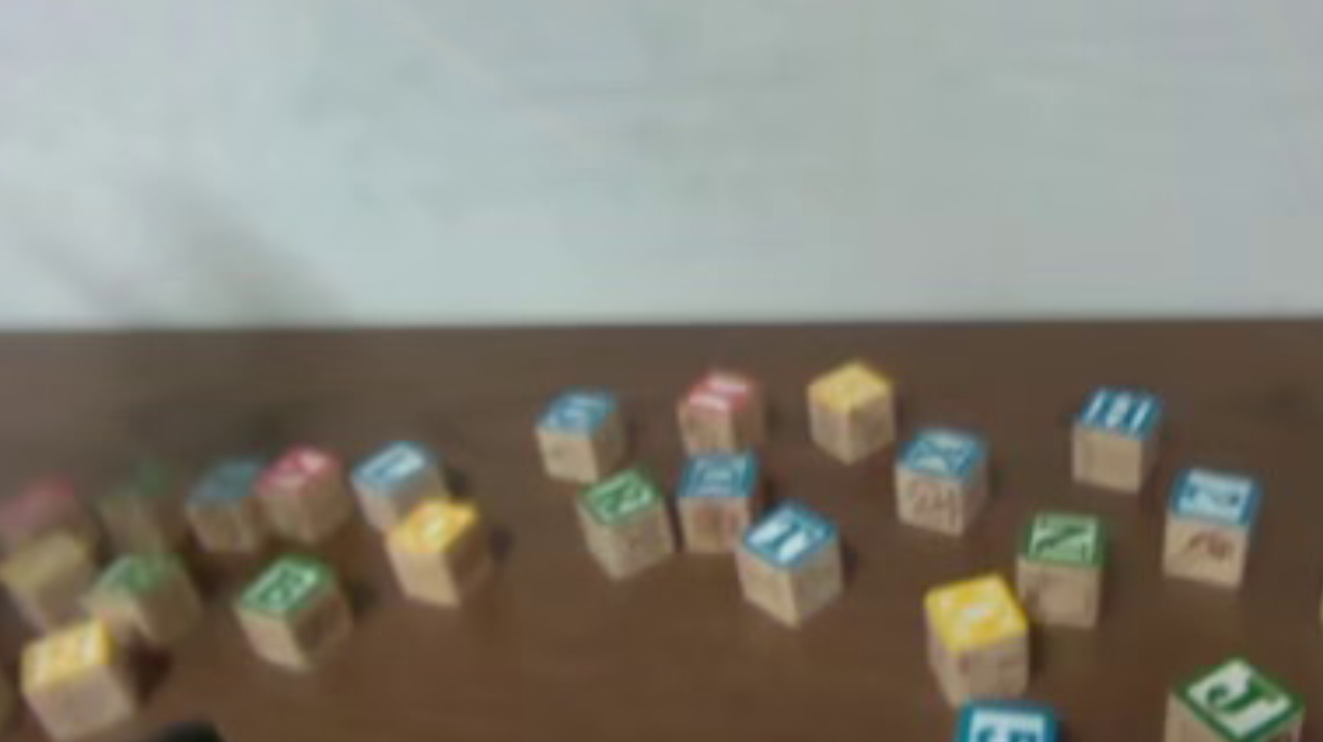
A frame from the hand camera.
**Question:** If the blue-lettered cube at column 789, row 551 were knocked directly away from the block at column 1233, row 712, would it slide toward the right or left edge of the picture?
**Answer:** left

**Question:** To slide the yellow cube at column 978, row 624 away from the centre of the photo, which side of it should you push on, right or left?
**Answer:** left

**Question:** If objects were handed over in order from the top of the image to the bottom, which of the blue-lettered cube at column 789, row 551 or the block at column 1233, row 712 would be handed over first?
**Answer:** the blue-lettered cube

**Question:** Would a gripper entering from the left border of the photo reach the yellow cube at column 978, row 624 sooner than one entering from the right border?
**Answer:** no

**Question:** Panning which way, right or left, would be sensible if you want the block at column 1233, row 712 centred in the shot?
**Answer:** right

